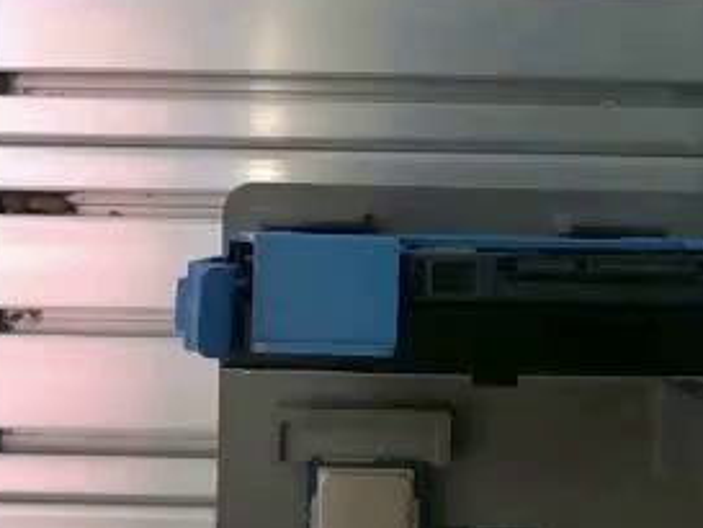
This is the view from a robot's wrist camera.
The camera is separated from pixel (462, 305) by 19 cm.
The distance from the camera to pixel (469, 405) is 33 cm.
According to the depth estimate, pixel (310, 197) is 34 cm from the camera.
